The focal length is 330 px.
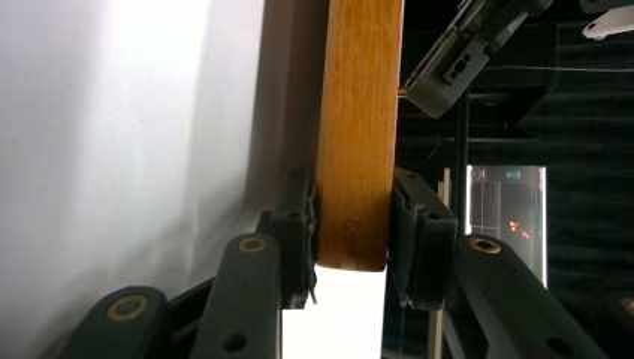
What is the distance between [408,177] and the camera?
0.350ft

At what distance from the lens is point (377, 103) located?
0.095m

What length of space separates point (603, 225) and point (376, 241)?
2.552 m

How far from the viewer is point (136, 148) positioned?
2.74 inches

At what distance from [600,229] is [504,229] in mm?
596

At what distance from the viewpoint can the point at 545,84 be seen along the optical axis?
5.048ft

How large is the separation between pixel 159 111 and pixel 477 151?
89.56 inches

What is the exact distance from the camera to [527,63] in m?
1.559

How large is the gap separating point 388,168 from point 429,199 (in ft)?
0.051

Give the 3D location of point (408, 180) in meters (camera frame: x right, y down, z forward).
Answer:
(0.029, 0.000, 0.102)

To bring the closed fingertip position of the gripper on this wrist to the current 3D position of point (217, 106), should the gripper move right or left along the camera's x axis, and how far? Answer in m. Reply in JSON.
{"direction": "left", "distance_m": 0.037}

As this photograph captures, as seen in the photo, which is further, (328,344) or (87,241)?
(328,344)

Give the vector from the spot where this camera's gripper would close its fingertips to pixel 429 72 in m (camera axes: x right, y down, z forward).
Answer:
(0.052, -0.064, 0.061)

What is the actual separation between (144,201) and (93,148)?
16mm

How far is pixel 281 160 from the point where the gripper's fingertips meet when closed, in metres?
0.033

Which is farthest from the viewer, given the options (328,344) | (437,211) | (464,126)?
(464,126)

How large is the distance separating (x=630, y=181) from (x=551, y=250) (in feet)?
1.977

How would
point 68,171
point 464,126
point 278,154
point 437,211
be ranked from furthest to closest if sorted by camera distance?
1. point 464,126
2. point 278,154
3. point 437,211
4. point 68,171

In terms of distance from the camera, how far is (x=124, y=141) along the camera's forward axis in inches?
2.63

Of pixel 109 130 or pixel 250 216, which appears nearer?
pixel 109 130

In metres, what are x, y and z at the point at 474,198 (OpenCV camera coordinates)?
(0.967, 0.117, 1.980)

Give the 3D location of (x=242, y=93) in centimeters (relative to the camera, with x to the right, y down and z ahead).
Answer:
(-2.4, -2.8, 10.4)

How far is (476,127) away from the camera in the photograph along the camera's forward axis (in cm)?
205.1

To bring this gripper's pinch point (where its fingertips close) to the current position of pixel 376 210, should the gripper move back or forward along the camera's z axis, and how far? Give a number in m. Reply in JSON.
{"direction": "back", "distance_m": 0.017}

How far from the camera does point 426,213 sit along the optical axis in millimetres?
78

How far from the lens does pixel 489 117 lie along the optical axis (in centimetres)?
203.0
